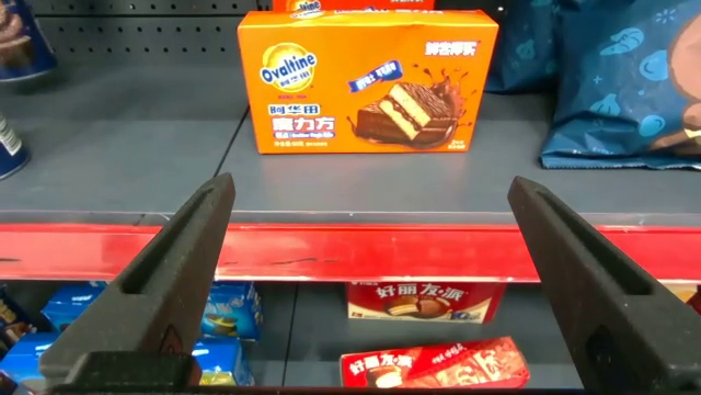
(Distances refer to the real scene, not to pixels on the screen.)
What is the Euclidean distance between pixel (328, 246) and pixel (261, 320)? As the crow flies, pixel (328, 246) to pixel (261, 320) is 41.3cm.
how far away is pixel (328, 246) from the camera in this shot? The camera's distance to pixel (328, 246) comes out to 24.4cm.
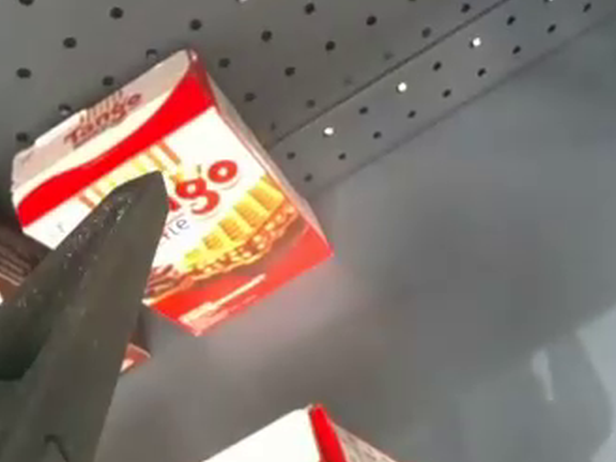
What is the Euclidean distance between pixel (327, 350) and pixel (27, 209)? As the crow flies, pixel (327, 350) to pixel (27, 209) is 16.2cm.
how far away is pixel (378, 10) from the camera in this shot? The camera's distance to pixel (378, 10) comes out to 31.8cm.
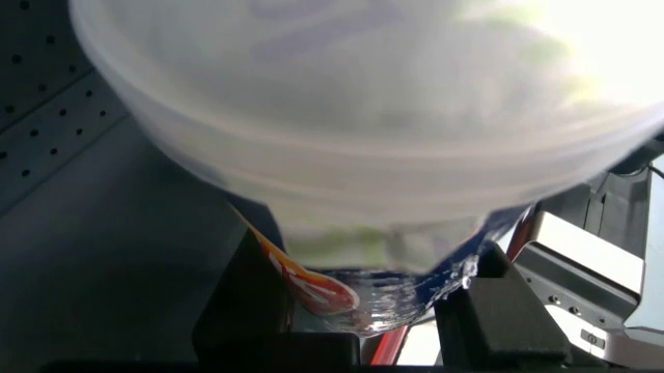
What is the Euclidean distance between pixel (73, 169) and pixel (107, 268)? As the crow flies, pixel (73, 169) to pixel (107, 268) is 9.9cm.
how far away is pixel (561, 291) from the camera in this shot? The camera's distance to pixel (561, 291) comes out to 44.6cm.
